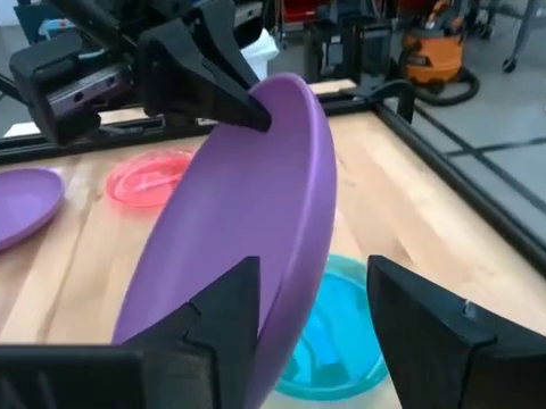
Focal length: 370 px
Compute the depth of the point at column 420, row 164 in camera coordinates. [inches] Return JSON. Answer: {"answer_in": 21.6}
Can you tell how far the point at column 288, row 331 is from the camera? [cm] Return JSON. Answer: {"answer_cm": 10.1}
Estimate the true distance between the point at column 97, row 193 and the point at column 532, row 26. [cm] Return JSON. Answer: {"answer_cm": 383.9}
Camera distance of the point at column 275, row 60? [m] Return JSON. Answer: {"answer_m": 3.741}
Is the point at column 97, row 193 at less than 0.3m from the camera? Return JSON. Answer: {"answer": false}
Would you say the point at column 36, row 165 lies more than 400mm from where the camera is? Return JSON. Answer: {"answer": true}
